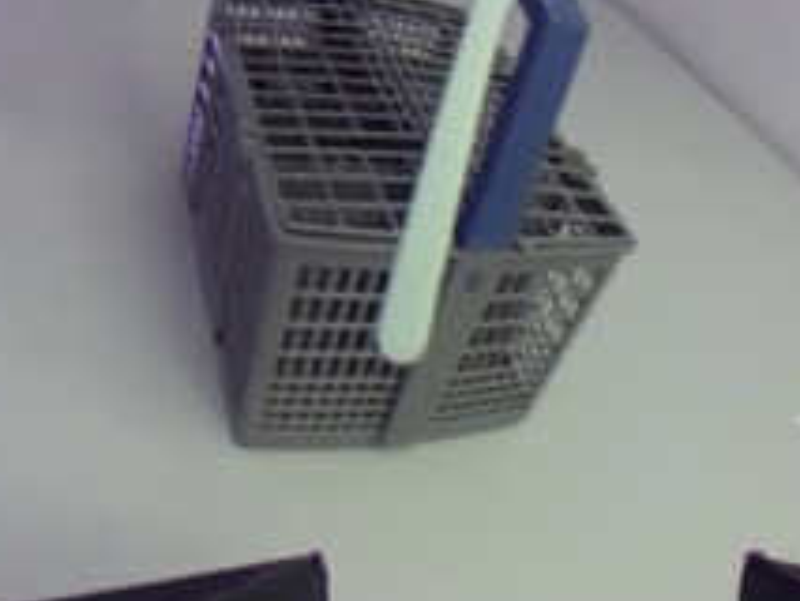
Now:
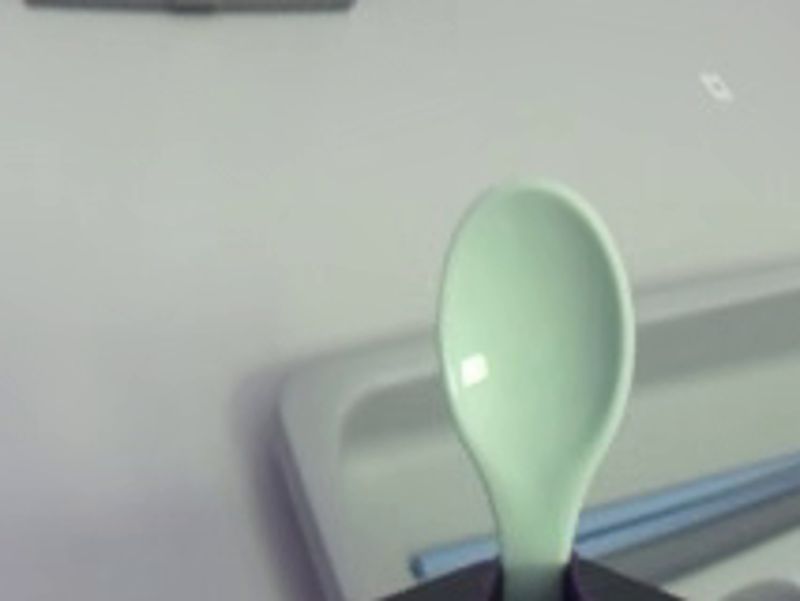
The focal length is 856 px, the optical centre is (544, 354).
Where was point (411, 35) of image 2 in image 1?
[576, 435]
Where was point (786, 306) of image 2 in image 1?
out of view
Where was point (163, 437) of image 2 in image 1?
out of view
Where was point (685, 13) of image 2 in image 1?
[774, 341]
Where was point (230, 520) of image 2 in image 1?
out of view
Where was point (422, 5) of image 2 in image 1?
[576, 397]
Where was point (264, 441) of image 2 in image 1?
out of view
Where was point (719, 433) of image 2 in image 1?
out of view
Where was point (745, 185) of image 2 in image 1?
out of view
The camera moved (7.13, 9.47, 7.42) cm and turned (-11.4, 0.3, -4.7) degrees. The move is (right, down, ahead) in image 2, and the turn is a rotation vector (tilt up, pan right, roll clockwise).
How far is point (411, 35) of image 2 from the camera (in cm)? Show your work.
In image 1: (576, 435)
Lens distortion: too large to triangulate
Estimated depth ≈ 34.9 cm
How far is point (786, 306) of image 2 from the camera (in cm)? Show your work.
In image 1: out of view, so can't triangulate
Estimated depth ≈ 29.2 cm
